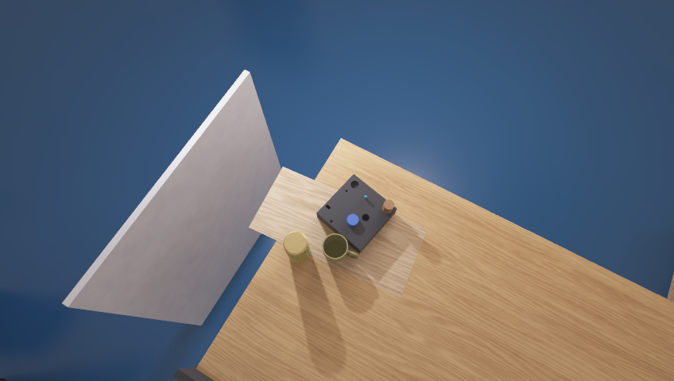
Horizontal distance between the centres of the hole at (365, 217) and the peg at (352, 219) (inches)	1.6 in
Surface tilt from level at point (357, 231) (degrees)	0 deg
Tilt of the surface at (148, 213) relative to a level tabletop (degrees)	90 deg
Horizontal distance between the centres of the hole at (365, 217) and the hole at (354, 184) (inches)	4.3 in
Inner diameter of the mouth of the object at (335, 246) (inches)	2.6 in
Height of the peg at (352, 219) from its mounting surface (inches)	0.6 in
